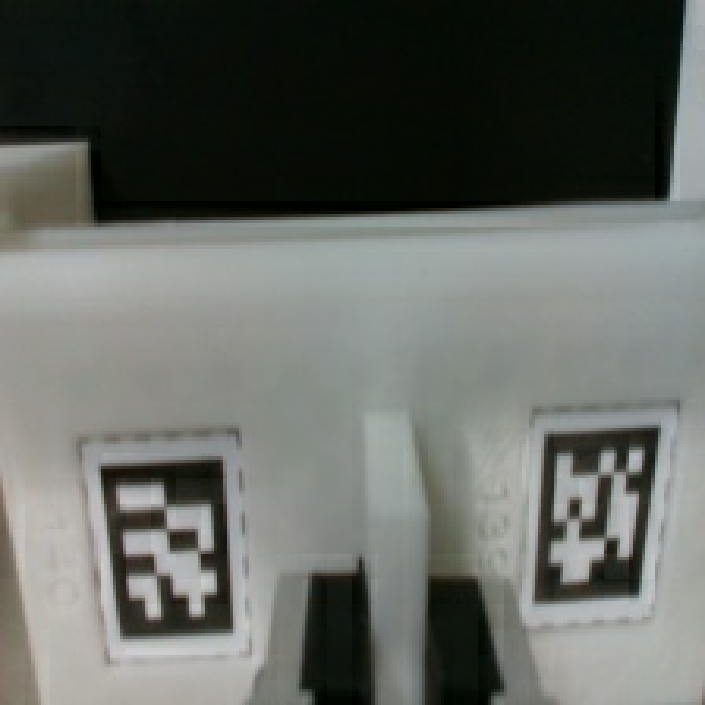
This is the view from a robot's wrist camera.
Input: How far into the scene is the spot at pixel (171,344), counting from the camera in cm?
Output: 10.5 cm.
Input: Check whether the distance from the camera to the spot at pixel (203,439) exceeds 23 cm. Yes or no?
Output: No.
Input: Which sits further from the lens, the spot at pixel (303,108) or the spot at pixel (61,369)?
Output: The spot at pixel (303,108).
